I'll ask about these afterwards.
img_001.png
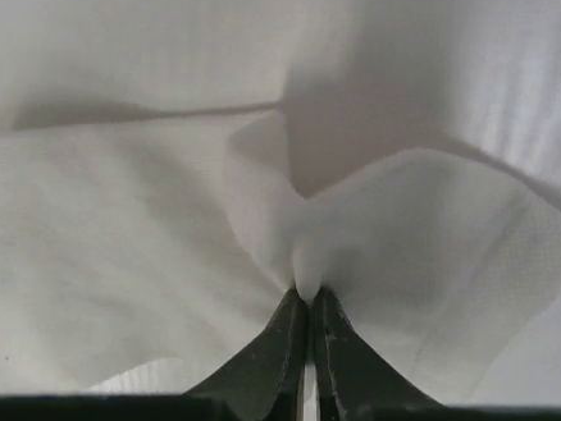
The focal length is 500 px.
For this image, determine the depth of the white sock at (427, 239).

12.6 cm

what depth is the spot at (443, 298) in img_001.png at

13.2 cm

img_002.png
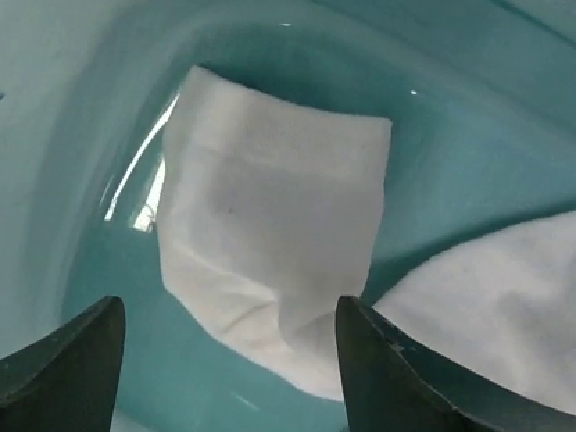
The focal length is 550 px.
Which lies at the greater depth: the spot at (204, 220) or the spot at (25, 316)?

the spot at (25, 316)

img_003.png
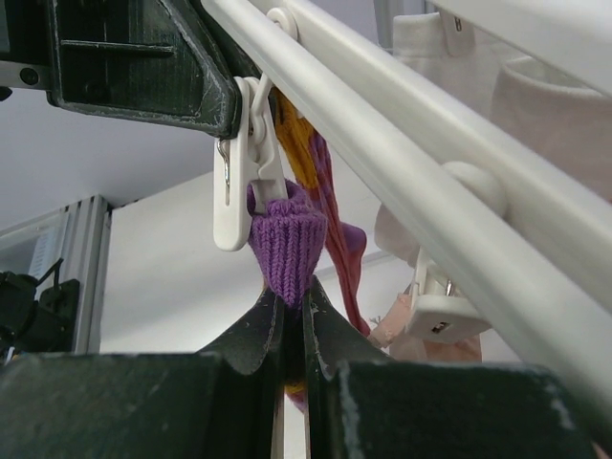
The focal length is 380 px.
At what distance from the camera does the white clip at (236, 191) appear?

11.3 cm

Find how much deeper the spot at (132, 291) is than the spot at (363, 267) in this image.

9.6 cm

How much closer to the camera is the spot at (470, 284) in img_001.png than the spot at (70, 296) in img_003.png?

48.3 cm

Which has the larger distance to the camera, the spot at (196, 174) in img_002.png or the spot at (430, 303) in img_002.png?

the spot at (430, 303) in img_002.png

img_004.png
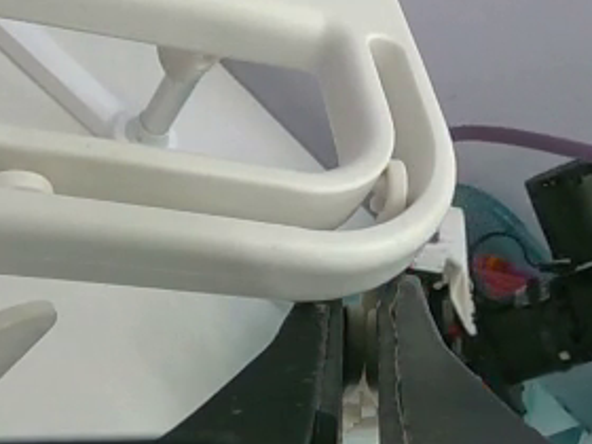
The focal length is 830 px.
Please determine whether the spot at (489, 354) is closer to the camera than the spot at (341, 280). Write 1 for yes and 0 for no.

0

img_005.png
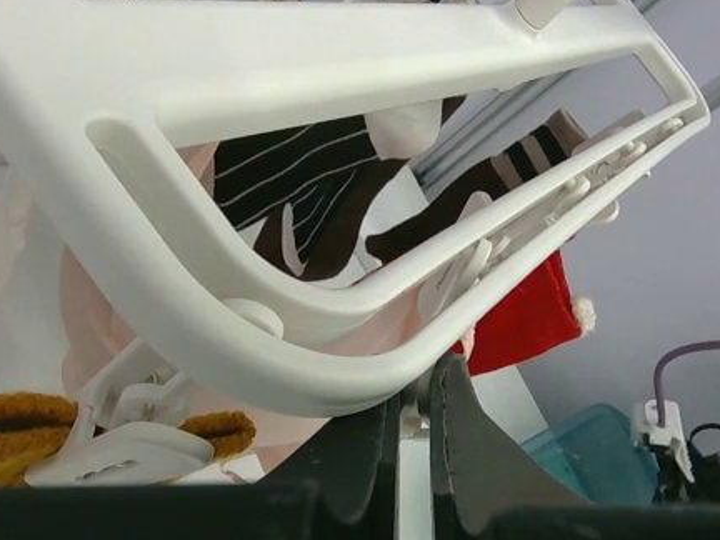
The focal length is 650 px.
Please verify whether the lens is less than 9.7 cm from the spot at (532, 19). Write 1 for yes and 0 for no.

0

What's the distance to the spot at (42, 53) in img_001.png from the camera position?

13.3 cm

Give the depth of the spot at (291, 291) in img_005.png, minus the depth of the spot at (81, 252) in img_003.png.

-58.8 cm

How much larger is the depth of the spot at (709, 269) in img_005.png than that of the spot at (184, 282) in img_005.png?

64.1 cm

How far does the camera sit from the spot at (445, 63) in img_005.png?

15.3 cm

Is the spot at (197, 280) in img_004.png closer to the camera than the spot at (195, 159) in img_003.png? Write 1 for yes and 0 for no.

1

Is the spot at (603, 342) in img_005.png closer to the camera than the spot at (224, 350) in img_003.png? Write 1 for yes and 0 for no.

0

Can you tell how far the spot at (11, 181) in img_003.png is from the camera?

71.3 cm

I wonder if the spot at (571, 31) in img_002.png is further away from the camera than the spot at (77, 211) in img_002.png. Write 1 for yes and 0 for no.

0

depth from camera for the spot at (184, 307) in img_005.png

8.3 cm

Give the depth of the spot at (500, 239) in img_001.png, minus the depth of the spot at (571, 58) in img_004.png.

-58.0 cm

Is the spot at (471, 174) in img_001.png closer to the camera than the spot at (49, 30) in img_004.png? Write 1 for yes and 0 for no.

1

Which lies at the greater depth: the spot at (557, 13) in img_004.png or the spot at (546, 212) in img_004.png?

the spot at (557, 13) in img_004.png

